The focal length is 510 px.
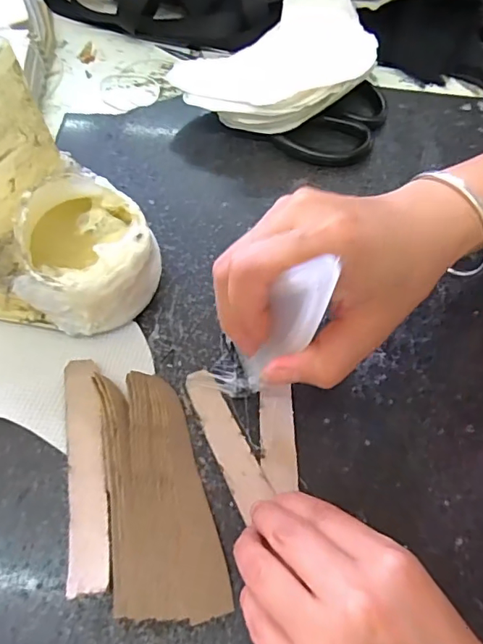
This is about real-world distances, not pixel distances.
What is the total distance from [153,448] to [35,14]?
383mm

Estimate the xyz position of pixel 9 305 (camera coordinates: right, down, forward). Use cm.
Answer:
(-13.4, -1.0, 28.6)

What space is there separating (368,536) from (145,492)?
10.9 centimetres

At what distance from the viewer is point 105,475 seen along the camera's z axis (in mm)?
269

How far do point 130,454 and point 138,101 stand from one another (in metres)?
0.296

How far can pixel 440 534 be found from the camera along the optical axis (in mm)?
280

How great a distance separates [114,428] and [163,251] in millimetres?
126

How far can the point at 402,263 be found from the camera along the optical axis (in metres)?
0.219

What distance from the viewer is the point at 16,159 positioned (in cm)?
27.0

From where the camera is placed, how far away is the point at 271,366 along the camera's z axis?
0.216 m

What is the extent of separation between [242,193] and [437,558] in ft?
0.825

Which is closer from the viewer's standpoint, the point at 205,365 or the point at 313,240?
the point at 313,240

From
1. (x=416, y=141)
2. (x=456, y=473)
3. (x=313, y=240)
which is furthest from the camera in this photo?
(x=416, y=141)

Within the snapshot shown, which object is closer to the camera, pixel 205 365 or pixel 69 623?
pixel 69 623

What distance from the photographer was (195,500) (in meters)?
0.267

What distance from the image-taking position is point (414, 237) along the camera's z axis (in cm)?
22.2

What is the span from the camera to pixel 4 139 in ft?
0.846

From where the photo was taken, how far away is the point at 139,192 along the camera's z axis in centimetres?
35.3

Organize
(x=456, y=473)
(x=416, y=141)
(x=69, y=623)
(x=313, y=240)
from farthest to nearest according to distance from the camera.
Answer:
(x=416, y=141)
(x=456, y=473)
(x=69, y=623)
(x=313, y=240)

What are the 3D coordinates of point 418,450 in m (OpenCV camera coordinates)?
(0.100, 0.073, 0.299)

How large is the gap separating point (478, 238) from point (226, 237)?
6.15 inches

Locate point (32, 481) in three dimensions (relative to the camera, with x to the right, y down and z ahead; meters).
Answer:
(-0.111, 0.084, 0.268)

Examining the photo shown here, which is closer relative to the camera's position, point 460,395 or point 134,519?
point 134,519
